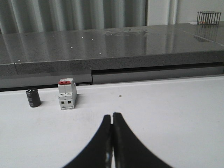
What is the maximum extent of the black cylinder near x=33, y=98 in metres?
Around 0.054 metres
